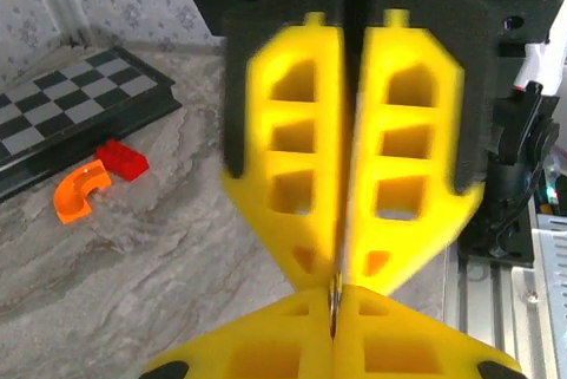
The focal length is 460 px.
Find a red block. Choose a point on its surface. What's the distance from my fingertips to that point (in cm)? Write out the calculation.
Where the fingertips would meet: pixel (330, 316), depth ≈ 9.3 cm
Red block: pixel (127, 164), depth ≈ 55.4 cm
Forward = object depth - fingertip depth = 55.4 - 9.3 = 46.1 cm
Right of the fingertips ≈ -23.7 cm
Down from the fingertips ≈ -0.8 cm
Total distance = √(forward² + right² + down²) = √(46.1² + (-23.7)² + (-0.8)²) = 51.8 cm
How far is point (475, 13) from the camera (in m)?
0.094
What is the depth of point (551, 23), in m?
0.127
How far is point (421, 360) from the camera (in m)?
0.071
